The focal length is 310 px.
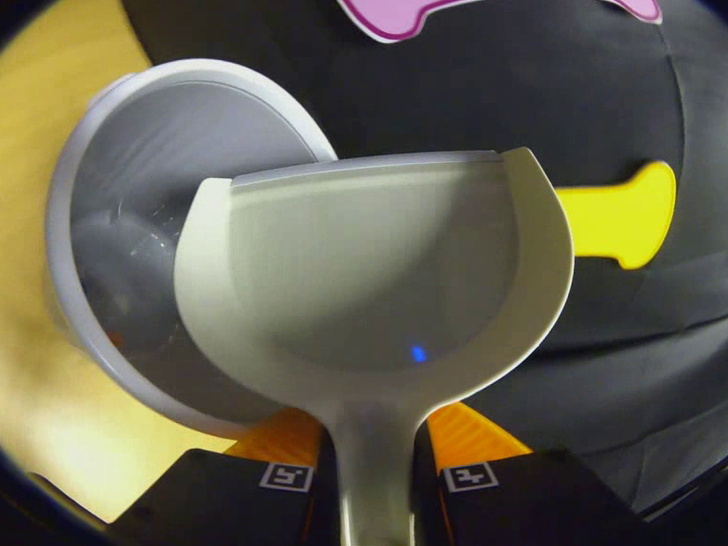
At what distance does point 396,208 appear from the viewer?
0.166 m

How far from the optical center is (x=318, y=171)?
0.561 ft

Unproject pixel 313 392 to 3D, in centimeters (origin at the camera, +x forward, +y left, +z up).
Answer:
(12.5, 2.2, -6.0)

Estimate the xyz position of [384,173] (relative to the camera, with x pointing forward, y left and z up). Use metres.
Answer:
(0.167, -0.012, 0.065)

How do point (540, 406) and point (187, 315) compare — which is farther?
point (540, 406)

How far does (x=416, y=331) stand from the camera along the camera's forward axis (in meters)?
0.155

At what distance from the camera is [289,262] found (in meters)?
0.171

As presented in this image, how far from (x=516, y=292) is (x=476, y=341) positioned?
0.037m

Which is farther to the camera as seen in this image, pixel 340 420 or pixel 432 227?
pixel 432 227

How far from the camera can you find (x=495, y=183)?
16.1 centimetres

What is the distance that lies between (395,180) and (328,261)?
0.214 feet

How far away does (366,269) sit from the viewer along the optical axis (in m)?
0.165

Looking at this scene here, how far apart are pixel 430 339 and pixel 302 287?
7.6 centimetres

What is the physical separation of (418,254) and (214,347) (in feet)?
0.383

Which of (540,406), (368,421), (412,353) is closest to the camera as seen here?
(368,421)

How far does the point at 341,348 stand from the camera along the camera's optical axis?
15.8 cm

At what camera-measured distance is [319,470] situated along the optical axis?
0.077m
